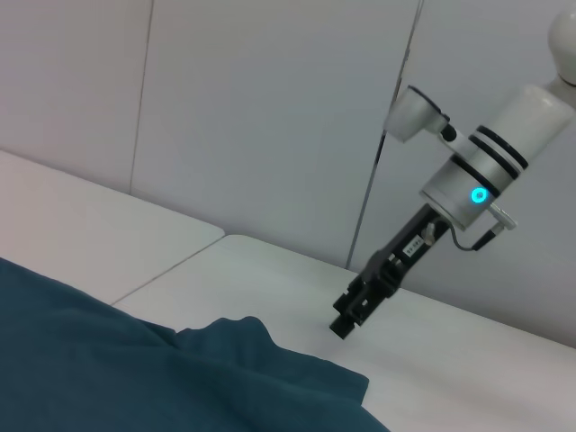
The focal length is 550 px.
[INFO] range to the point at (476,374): 614 mm.
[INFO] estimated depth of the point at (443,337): 679 mm.
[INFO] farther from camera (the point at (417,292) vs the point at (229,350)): The point at (417,292).
